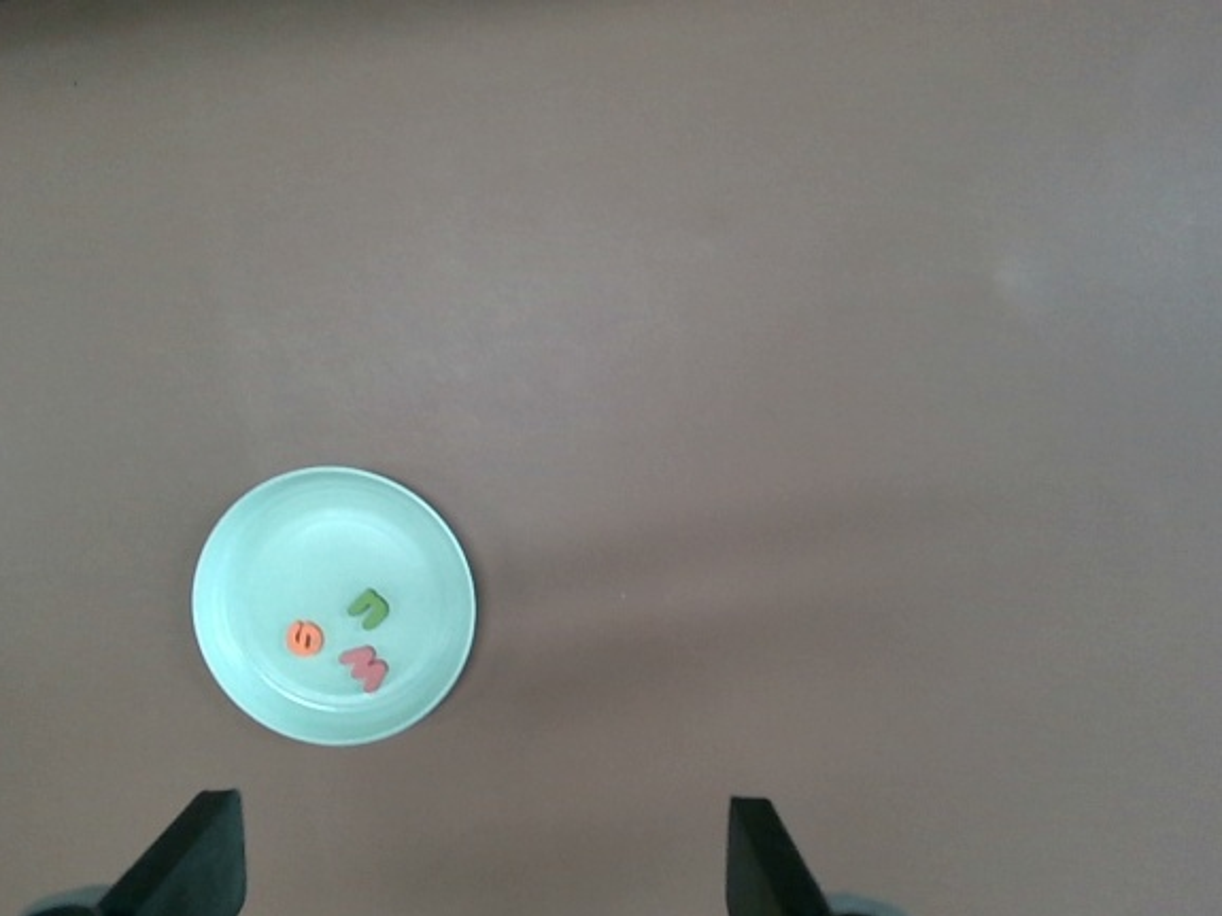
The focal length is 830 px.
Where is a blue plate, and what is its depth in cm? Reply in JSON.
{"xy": [332, 585], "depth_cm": 59.5}
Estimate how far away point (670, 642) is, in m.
0.603
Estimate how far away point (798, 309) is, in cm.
57.9
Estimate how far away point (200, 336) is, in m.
0.581
